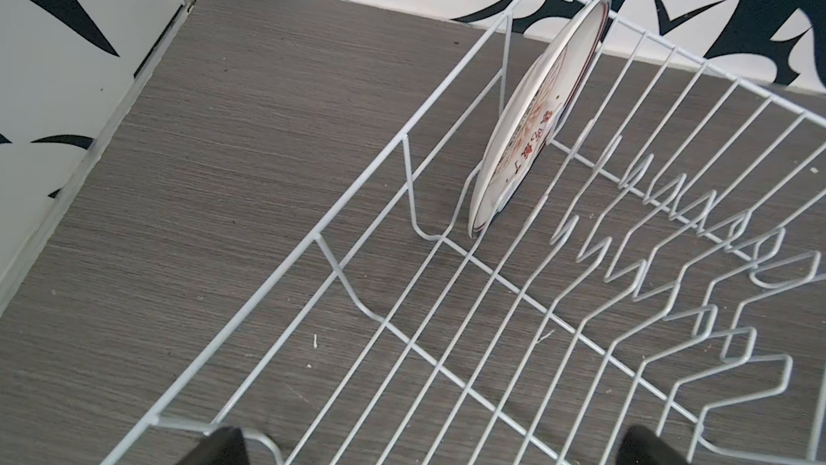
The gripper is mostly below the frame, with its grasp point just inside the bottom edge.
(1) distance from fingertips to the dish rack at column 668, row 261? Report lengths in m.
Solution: 0.344 metres away.
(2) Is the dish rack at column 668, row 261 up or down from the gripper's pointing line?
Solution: Go down.
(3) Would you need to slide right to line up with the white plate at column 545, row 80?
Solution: yes
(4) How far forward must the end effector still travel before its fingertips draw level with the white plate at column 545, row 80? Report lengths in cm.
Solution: Roughly 16.3 centimetres ahead of the tips.
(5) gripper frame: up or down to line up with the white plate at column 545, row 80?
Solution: Move up.
